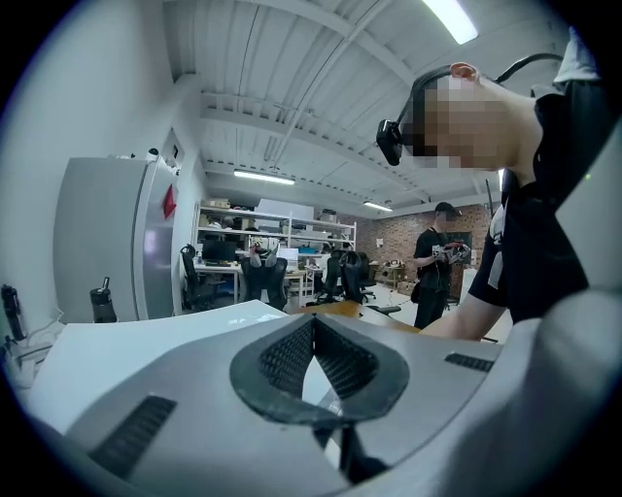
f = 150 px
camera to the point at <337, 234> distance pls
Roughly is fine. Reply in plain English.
In camera coordinates, the point at <337, 234> has a depth of 451 cm.
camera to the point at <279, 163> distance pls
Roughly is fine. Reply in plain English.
In camera coordinates, the point at <279, 163> has a depth of 287 cm.
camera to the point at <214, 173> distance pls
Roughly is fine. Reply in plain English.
In camera coordinates, the point at <214, 173> has a depth of 290 cm.
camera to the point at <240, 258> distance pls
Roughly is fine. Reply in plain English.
In camera coordinates, the point at <240, 258> has a depth of 289 cm.
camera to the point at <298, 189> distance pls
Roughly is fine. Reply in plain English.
In camera coordinates, the point at <298, 189> has a depth of 377 cm.
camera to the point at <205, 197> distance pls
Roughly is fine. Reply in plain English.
In camera coordinates, the point at <205, 197> has a depth of 298 cm.
